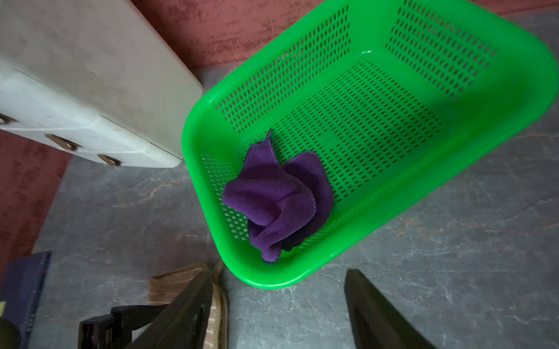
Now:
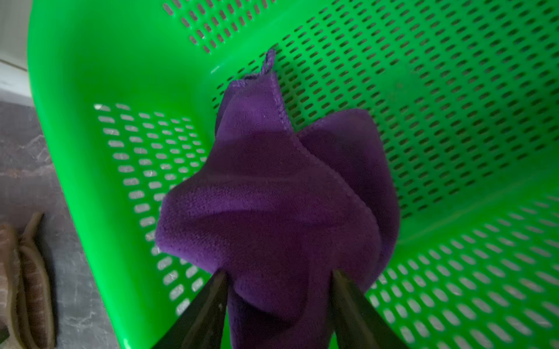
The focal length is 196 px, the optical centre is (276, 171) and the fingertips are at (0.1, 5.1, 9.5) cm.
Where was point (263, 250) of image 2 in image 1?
[261, 204]
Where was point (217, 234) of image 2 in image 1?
[244, 197]
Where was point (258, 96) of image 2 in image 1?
[263, 149]
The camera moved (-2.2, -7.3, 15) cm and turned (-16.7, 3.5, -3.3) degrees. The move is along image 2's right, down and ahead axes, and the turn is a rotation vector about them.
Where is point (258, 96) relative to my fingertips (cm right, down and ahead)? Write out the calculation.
Same point in image 1: (263, 149)
Lens distortion: small, but non-square pixels can throw off triangulation
Depth by eye ≈ 13.3 cm
Right of the camera ≈ -1.2 cm
Down from the camera ≈ -4.8 cm
Offset = (right, down, depth) − fingertips = (-1.2, -4.8, 13.3) − (0.1, 5.1, 9.5) = (-1.3, -9.9, 3.8) cm
Between the fingers? no
